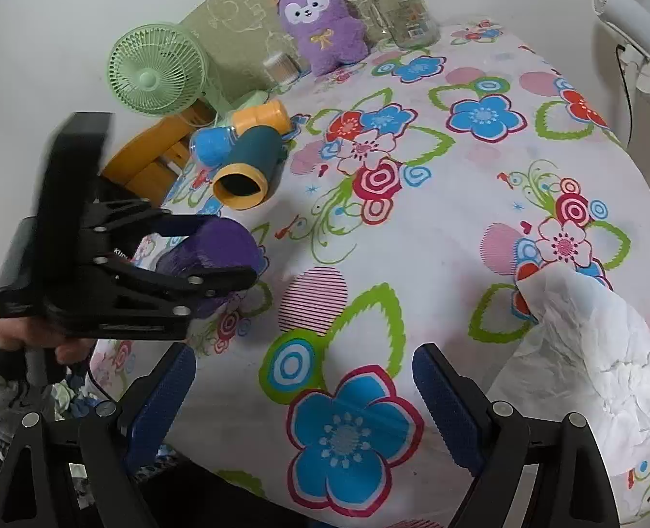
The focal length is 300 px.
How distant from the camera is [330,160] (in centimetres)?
31.1

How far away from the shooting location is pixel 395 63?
0.39 m

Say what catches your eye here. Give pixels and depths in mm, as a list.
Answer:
- cup (214, 249): 203 mm
- green fan (156, 68): 394 mm

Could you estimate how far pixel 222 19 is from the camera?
474 millimetres

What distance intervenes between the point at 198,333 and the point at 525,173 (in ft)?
1.05

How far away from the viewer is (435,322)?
0.545 feet

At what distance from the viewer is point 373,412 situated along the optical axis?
0.504 feet

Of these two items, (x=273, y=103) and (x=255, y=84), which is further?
(x=255, y=84)

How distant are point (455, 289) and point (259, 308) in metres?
0.15

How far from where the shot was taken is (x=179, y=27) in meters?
0.36

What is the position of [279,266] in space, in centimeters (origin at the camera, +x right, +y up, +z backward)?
(-4.0, -0.3, -26.0)

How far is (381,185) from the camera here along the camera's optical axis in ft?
0.82

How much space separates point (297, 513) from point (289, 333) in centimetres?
13.2

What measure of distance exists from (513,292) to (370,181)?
0.16 metres

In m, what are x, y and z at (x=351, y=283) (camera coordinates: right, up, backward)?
(0.019, -0.014, -0.213)

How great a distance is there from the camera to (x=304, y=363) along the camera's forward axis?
19.4 centimetres

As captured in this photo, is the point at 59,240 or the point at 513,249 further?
the point at 513,249

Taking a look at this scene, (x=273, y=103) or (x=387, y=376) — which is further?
(x=273, y=103)
